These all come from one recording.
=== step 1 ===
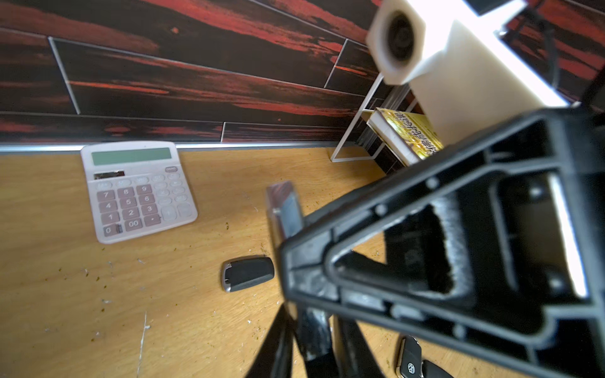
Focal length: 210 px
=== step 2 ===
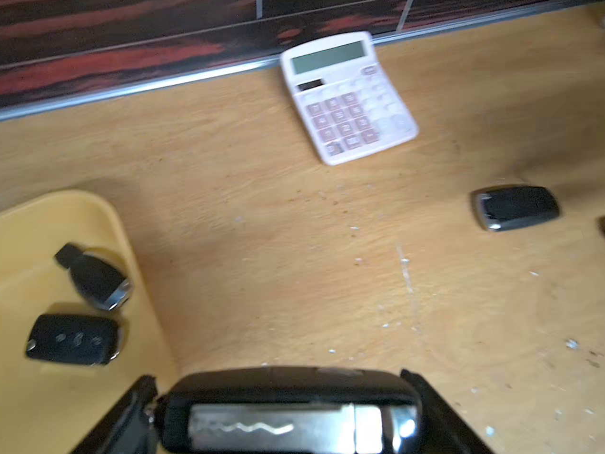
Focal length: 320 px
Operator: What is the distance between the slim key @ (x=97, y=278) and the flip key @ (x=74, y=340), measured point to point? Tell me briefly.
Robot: Roughly 4.7 centimeters.
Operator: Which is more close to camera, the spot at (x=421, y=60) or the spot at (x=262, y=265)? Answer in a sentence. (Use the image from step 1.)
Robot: The nearer one is the spot at (x=421, y=60).
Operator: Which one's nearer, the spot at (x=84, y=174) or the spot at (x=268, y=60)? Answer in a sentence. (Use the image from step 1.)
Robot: The spot at (x=84, y=174) is nearer.
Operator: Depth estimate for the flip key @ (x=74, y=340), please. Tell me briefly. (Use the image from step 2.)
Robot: Roughly 23.5 centimeters from the viewpoint.
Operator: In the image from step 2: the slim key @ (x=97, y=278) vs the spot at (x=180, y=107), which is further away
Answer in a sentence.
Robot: The spot at (x=180, y=107) is more distant.
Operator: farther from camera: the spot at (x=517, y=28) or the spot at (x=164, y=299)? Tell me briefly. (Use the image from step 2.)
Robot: The spot at (x=517, y=28).
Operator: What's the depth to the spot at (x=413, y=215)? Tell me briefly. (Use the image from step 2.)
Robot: Approximately 33.5 centimeters.
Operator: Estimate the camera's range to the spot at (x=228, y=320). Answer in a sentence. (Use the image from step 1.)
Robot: I'd say 28.0 centimeters.
